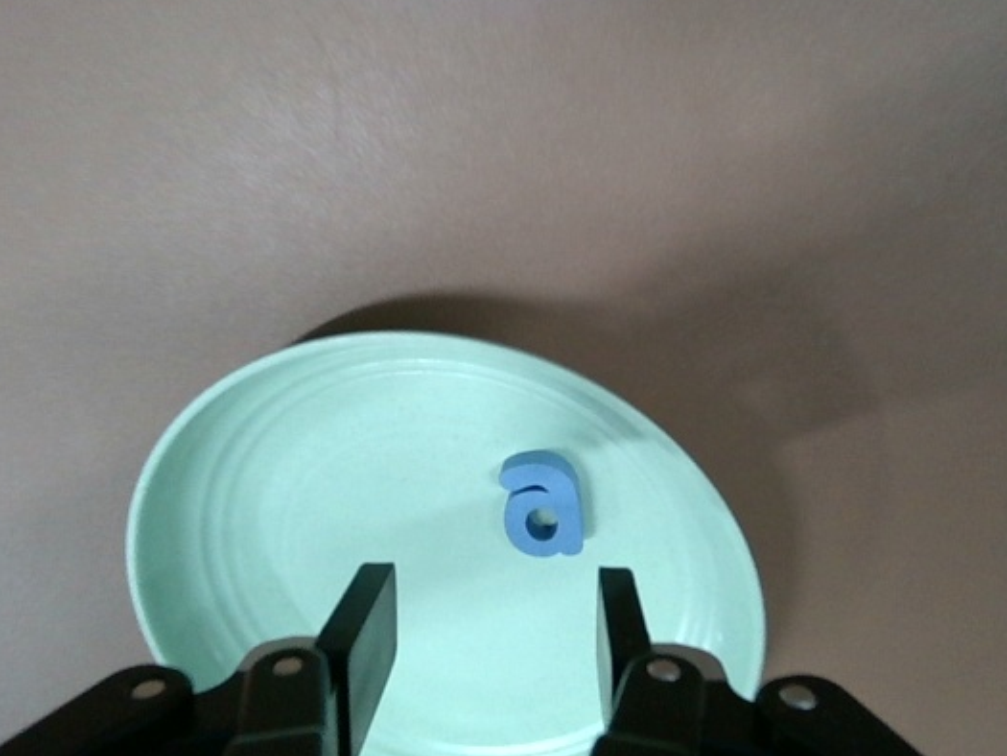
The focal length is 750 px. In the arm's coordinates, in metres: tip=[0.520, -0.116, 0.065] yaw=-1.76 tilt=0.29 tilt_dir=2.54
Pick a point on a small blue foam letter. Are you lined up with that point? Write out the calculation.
Small blue foam letter: at (541, 482)
Where the gripper would land: (531, 483)
Gap right in the image ≈ 0.003 m
Gap up in the image ≈ 0.001 m
Image right, in the arm's axes = (cos(yaw), sin(yaw)) = (cos(-1.76), sin(-1.76)) = (-0.188, -0.982)
Image up, in the arm's axes = (-sin(yaw), cos(yaw)) = (0.982, -0.188)
Move = gap right × image right + gap up × image up = 0.003 × (-0.188, -0.982) + 0.001 × (0.982, -0.188) = (0.000, -0.003) m
New position = tip + move = (0.520, -0.116) + (0.000, -0.003) = (0.520, -0.119) m
Length of the move = √(0.000² + (-0.003)²) = 0.003 m
Lined up (within 0.02 m)? 0.003 < 0.02, so yes
